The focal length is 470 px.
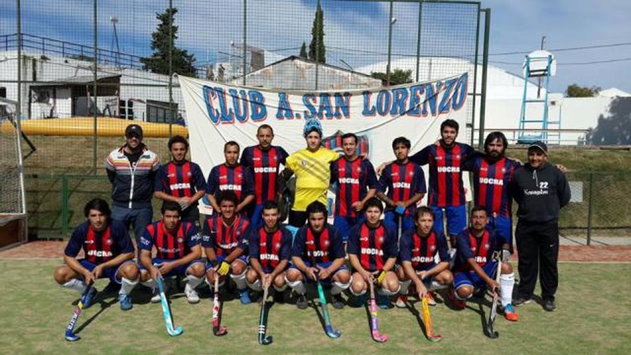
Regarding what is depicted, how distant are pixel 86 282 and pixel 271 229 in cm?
174

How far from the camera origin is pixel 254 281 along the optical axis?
4.50 m

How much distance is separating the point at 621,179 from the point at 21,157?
11.6 metres

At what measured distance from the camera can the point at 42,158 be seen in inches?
381

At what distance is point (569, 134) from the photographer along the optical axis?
20594mm

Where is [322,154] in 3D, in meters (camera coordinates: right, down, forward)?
(0.08, -0.25, 5.15)

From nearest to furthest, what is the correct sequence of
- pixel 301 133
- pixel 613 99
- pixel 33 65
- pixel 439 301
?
pixel 439 301, pixel 301 133, pixel 33 65, pixel 613 99

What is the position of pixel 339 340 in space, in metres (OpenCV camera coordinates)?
(0.19, 1.31, 3.81)

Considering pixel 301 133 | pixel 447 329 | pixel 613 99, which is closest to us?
pixel 447 329

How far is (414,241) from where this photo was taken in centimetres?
457

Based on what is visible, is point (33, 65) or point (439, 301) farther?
point (33, 65)

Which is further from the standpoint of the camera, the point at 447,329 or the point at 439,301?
the point at 439,301

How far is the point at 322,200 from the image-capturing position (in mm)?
5109

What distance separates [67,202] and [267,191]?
4.05m

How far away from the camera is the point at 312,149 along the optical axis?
515 centimetres

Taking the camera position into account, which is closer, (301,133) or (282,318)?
(282,318)

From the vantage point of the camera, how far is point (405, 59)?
8.09 meters

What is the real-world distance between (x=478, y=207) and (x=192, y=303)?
116 inches

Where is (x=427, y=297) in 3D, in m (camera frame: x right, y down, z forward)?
(1.08, 1.15, 4.53)

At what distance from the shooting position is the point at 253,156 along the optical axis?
5.33 meters

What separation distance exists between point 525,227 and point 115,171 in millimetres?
4331

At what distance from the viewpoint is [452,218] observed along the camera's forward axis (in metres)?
5.22

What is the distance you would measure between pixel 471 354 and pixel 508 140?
1441 centimetres
